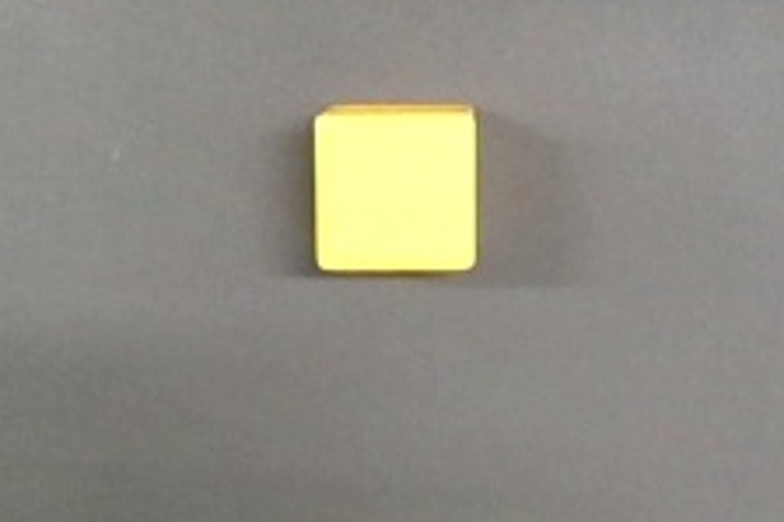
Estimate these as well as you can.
Query: The yellow block — depth?
1: 26.7 centimeters
2: 16.8 centimeters
3: 42.4 centimeters
Result: 3
Query: Can the hand, opened 10 centimeters, get around the yellow block?
1: No
2: Yes
Result: 2
